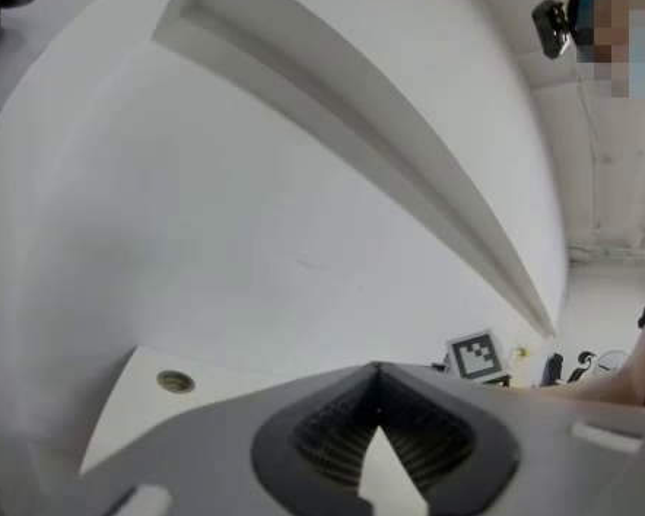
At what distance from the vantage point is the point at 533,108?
3.447 ft

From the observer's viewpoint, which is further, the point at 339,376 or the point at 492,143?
the point at 492,143

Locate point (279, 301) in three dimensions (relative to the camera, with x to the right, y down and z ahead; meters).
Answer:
(-0.102, 0.100, 0.518)

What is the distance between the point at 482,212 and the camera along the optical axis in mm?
679

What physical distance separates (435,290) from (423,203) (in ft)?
1.116

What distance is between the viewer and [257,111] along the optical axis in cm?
46.4

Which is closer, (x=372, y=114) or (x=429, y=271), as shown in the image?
(x=372, y=114)

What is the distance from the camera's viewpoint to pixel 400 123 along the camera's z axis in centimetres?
51.8

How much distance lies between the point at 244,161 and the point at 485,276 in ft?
3.828

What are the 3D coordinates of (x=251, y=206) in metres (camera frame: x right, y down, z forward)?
(-0.157, -0.113, 0.481)

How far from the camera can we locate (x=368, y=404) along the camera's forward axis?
9.4cm

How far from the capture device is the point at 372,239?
2.050 feet

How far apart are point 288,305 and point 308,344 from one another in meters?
0.122

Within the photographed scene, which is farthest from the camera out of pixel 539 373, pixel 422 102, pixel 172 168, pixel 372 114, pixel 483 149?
pixel 539 373

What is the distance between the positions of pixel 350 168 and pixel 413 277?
0.416 metres

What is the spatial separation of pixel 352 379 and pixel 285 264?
44.2cm

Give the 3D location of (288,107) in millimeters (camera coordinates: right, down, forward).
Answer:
(-97, -370, 491)

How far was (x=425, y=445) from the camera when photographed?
65 millimetres

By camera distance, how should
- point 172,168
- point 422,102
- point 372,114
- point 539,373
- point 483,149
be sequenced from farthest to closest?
1. point 539,373
2. point 483,149
3. point 372,114
4. point 422,102
5. point 172,168

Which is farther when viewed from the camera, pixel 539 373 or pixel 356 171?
pixel 539 373

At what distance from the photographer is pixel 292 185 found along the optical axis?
516 millimetres

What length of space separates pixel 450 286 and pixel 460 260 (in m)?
0.133

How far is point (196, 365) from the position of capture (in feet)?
1.373
